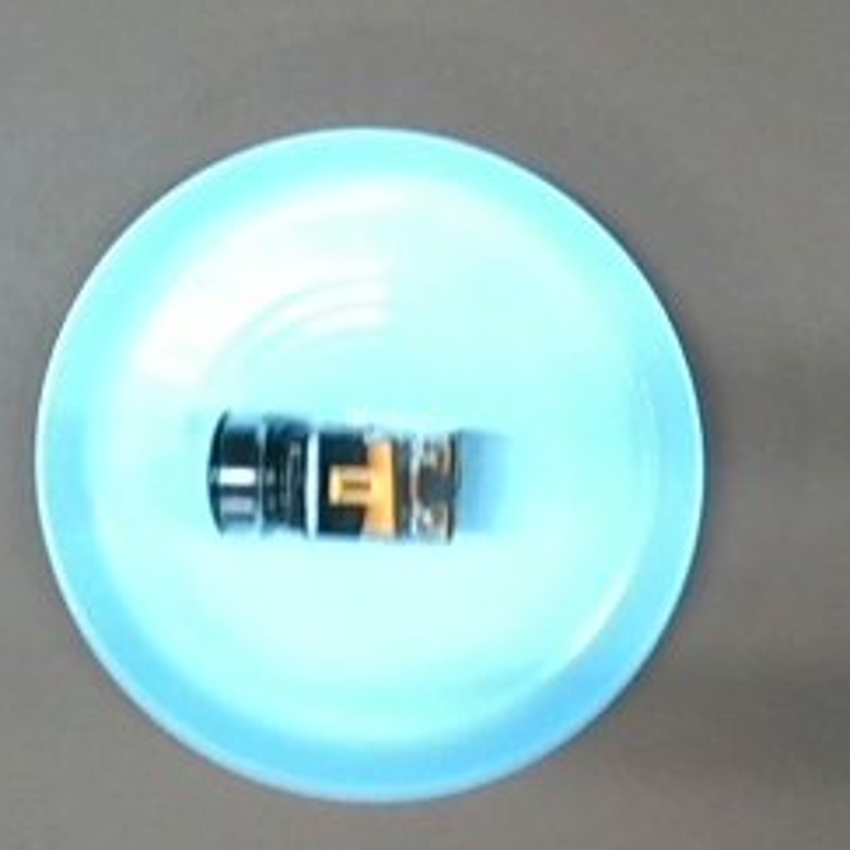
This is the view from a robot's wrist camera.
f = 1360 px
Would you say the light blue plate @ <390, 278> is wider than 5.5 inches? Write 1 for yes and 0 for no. 1
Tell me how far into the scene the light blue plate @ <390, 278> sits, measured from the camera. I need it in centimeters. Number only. 37.7
